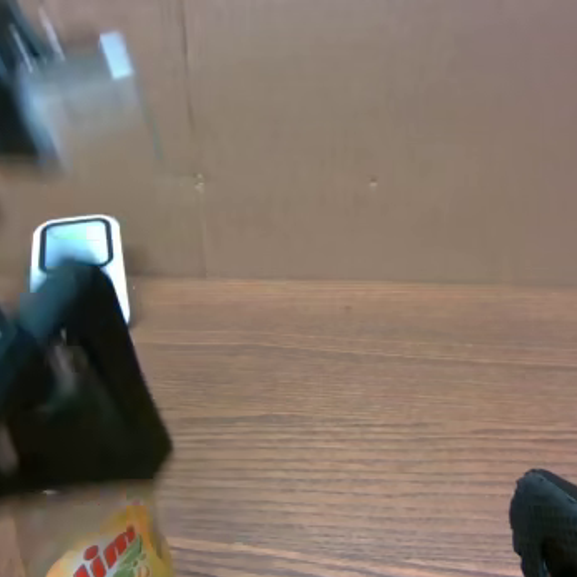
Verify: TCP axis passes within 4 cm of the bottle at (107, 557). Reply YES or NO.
NO
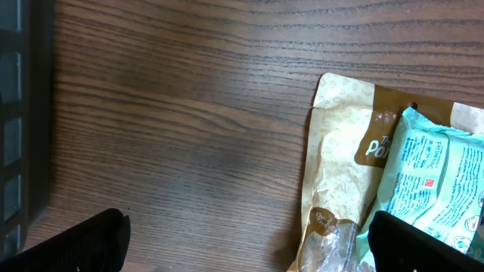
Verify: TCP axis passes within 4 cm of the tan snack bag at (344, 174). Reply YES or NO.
NO
